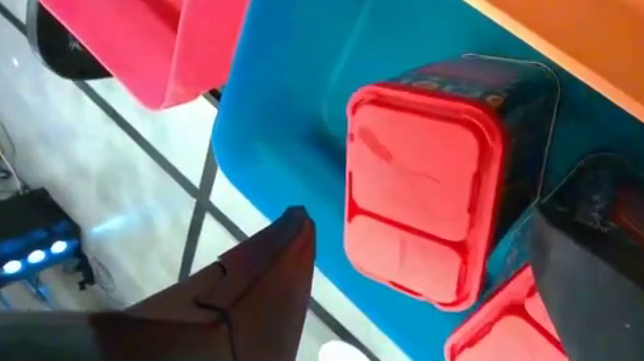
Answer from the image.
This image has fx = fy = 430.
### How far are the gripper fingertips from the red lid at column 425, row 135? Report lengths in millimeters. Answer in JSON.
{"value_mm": 24}

